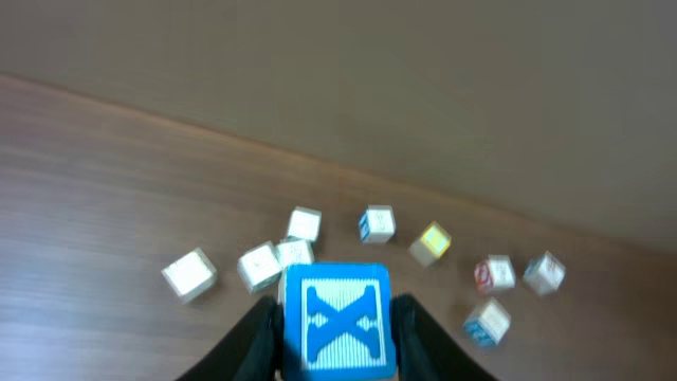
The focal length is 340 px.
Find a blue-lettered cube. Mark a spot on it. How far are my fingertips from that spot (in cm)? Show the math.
Where the fingertips would meet: pixel (335, 313), depth ≈ 9.5 cm
Blue-lettered cube: pixel (340, 347), depth ≈ 8.8 cm
Forward = object depth - fingertip depth = 8.8 - 9.5 = -0.7 cm
Right of the fingertips ≈ 0.1 cm
Down from the fingertips ≈ 0.6 cm
Straight-line distance = √(forward² + right² + down²) = √((-0.7)² + 0.1² + 0.6²) = 0.9 cm
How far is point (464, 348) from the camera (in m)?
0.371
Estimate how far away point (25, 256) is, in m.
0.304
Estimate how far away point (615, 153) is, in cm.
38.3
